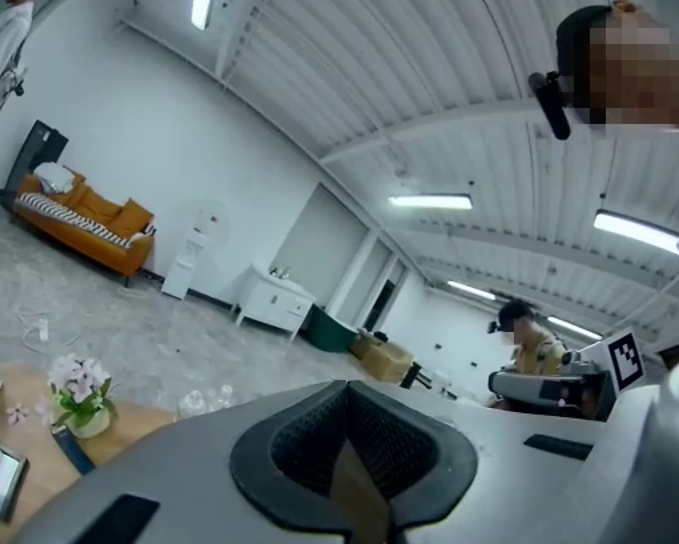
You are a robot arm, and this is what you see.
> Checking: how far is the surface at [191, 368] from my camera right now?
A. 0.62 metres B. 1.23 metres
B
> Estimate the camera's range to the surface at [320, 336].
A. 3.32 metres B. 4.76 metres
A
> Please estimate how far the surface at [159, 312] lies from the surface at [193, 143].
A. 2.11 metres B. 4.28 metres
A
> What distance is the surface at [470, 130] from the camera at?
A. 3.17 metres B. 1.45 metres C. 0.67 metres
B
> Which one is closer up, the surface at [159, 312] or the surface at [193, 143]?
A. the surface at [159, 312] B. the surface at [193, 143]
A
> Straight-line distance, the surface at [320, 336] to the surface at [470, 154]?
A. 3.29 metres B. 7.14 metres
A
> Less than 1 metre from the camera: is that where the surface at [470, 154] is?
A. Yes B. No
B
